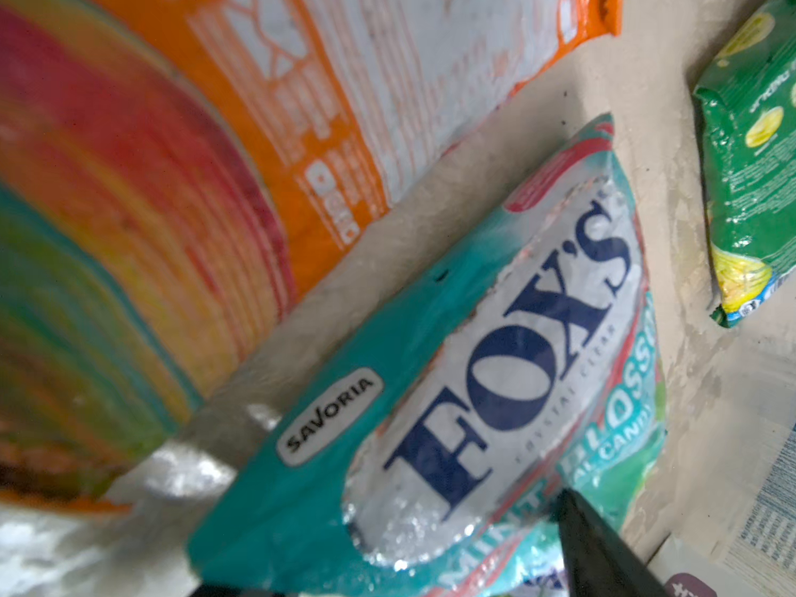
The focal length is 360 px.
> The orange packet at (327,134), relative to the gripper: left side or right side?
Pretty sure it's left.
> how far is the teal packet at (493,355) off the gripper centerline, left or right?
Roughly 1.4 centimeters right.
